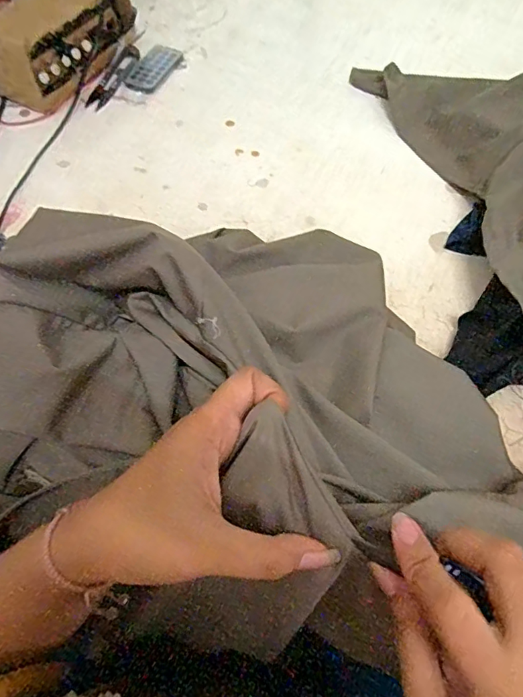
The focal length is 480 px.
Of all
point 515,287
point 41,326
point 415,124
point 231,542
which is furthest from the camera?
point 415,124

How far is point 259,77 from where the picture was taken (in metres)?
0.609

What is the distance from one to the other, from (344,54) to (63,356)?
0.542 m

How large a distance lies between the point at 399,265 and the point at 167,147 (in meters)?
0.286

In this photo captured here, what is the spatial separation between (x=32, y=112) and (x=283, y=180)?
0.290 m

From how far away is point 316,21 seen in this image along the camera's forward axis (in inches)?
26.20

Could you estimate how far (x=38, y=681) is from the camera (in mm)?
259

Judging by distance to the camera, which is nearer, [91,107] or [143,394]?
[143,394]

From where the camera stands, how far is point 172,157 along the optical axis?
0.539 m

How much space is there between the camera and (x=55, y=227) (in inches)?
14.01

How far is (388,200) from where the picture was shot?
0.511 metres

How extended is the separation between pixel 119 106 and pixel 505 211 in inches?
17.29

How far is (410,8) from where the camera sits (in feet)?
2.233

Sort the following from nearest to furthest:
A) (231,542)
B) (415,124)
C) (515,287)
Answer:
(231,542) < (515,287) < (415,124)

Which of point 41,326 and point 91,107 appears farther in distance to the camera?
point 91,107

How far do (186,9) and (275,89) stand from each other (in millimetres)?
197

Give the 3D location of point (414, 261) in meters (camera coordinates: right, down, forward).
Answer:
(0.152, -0.086, 0.474)

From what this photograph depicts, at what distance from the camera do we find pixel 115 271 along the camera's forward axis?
329 mm

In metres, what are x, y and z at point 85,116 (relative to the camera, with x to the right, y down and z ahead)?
(-0.197, -0.259, 0.565)

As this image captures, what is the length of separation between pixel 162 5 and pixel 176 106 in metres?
0.206

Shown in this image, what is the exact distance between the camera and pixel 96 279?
0.327 m

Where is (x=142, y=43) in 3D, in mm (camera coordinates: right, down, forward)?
(-145, -376, 620)
